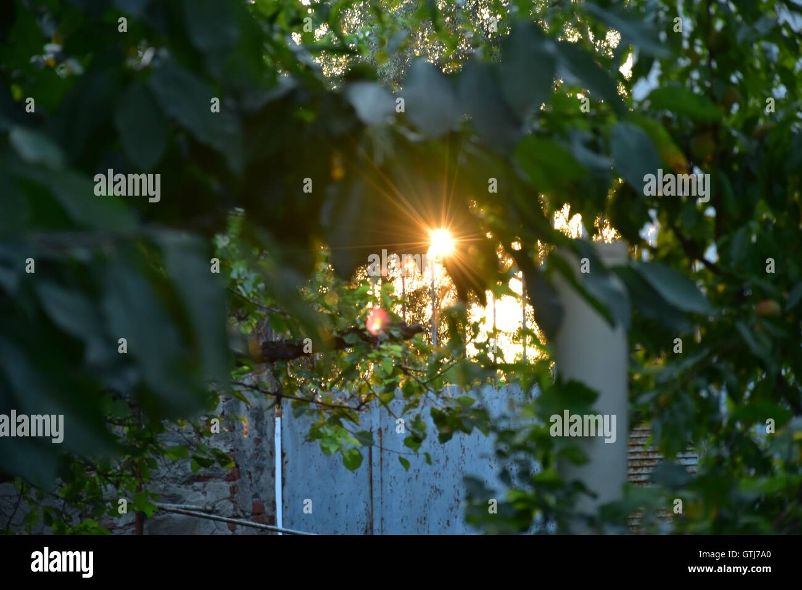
Input: Work out how far the tree branch at (336, 341) is from the camera's viewpoint. [m] Format: JSON
Output: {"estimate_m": 3.83}
Input: The surface at (698, 260) is further than the surface at (156, 139) by how much? [m] Format: JSON
Output: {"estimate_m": 0.66}
Input: Depth to the surface at (21, 359), please. [m] Format: JSON
Output: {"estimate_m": 1.79}
Input: The surface at (134, 0) — depth? [m] Format: JSON
Output: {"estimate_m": 1.89}
Input: If I drew a straight line from the surface at (698, 260) to the tree branch at (336, 341), how long would it be? [m] Format: JSON
Output: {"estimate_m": 1.51}
Input: distance the surface at (134, 0) and the surface at (156, 139)
[m] Format: JSON
Output: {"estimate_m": 0.21}
